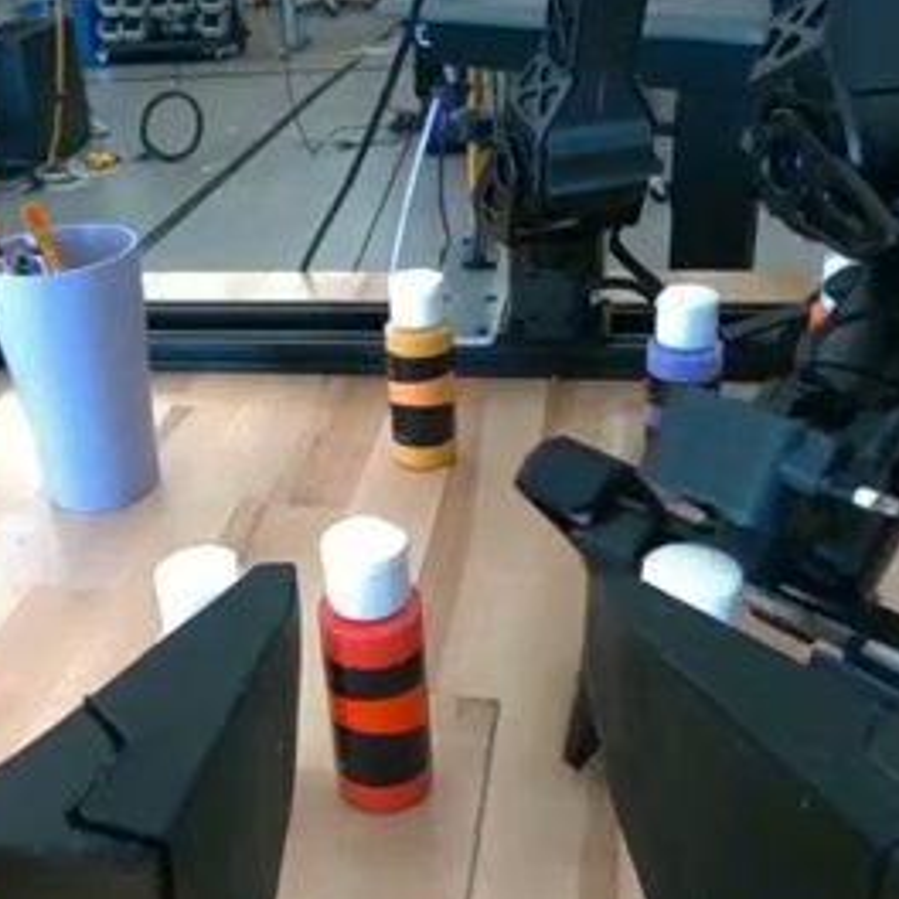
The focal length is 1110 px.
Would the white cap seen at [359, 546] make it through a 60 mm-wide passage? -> yes
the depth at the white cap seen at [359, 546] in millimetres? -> 335 mm
